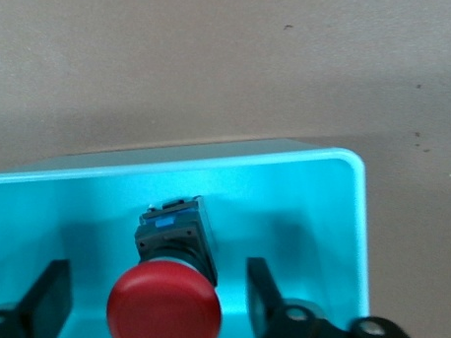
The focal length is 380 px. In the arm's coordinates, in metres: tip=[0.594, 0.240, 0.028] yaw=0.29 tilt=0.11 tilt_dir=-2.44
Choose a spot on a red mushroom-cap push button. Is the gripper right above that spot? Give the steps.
Red mushroom-cap push button: at (163, 313)
Spot straight below the gripper: (159, 273)
Gap right in the picture ≈ 0.008 m
Gap up in the picture ≈ 0.009 m (measured parallel to the ground, though from here the point appears below the landing spot)
Picture right, in the arm's axes = (cos(yaw), sin(yaw)) = (cos(0.29), sin(0.29)) = (0.958, 0.286)
Picture up, in the arm's axes = (-sin(yaw), cos(yaw)) = (-0.286, 0.958)
Move = gap right · picture right + gap up · picture up = 0.008 · (0.958, 0.286) + 0.009 · (-0.286, 0.958) = (0.005, 0.011) m
Goal = tip + move = (0.594, 0.240) + (0.005, 0.011) = (0.599, 0.251) m
Length of the move = √(0.005² + 0.011²) = 0.012 m
Lined up (within 0.02 m)? 0.012 < 0.02, so yes
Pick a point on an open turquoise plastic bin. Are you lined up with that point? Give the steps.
Open turquoise plastic bin: at (327, 184)
Spot straight below the gripper: (159, 273)
Gap right in the picture ≈ 0.069 m
Gap up in the picture ≈ 0.041 m
Picture right, in the arm's axes = (cos(yaw), sin(yaw)) = (cos(0.29), sin(0.29)) = (0.958, 0.286)
Picture up, in the arm's axes = (-sin(yaw), cos(yaw)) = (-0.286, 0.958)
Move = gap right · picture right + gap up · picture up = 0.069 · (0.958, 0.286) + 0.041 · (-0.286, 0.958) = (0.054, 0.059) m
Goal = tip + move = (0.594, 0.240) + (0.054, 0.059) = (0.648, 0.299) m
Length of the move = √(0.054² + 0.059²) = 0.080 m
Lined up (within 0.02 m)? 0.080 ≥ 0.02, so no
